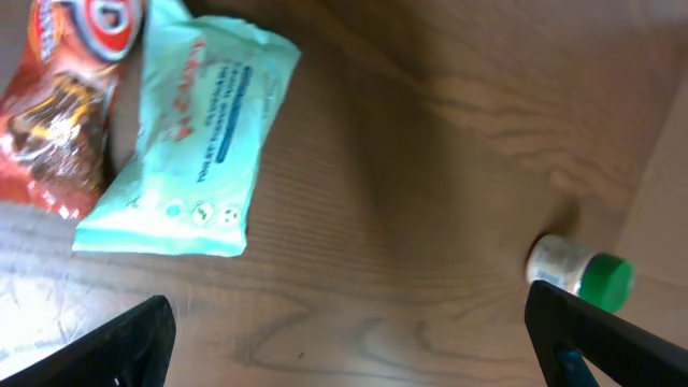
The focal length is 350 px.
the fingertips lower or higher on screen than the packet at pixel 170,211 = lower
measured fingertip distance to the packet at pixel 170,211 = 108 mm
